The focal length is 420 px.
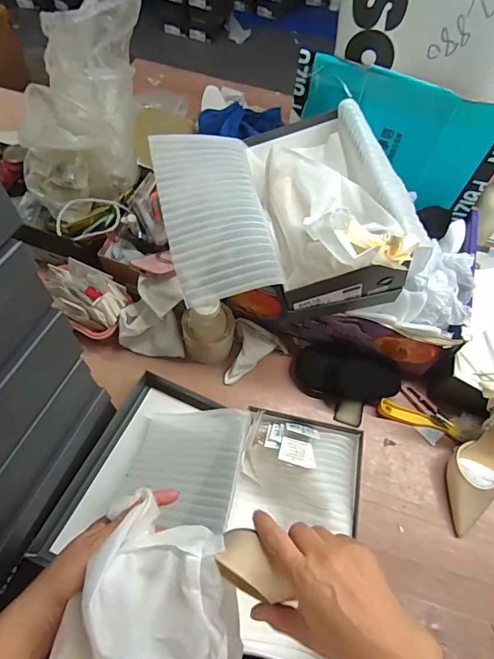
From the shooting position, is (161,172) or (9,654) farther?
(161,172)

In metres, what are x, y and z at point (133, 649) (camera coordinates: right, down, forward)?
(-0.090, 0.256, 0.335)

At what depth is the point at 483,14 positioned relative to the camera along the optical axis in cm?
52.2

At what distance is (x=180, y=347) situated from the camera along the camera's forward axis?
0.74 metres

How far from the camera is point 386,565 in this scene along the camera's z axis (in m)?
0.60

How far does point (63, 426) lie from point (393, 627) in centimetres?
45.0

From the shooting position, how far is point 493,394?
0.57 meters

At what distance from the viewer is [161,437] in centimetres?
66.8

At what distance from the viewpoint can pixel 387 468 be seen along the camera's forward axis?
0.68 meters

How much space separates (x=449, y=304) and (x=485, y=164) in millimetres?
251

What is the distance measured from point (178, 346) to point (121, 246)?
0.700 ft

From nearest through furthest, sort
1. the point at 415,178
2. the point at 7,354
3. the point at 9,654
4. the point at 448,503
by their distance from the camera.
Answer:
the point at 9,654
the point at 7,354
the point at 448,503
the point at 415,178

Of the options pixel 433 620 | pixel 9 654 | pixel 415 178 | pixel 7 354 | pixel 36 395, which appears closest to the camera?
pixel 9 654

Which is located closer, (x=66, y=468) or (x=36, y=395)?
(x=36, y=395)

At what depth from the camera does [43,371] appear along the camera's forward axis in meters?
0.47

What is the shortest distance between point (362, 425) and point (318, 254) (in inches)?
12.15

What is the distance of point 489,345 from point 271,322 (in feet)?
1.33

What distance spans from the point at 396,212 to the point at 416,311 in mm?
169

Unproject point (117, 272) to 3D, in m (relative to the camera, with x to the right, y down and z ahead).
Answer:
(-0.224, -0.099, 0.725)

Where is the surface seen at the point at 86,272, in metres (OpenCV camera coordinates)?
(-0.281, -0.101, 0.735)

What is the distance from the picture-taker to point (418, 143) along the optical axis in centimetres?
68.3

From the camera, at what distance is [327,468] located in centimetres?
59.4

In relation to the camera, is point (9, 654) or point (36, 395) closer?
point (9, 654)
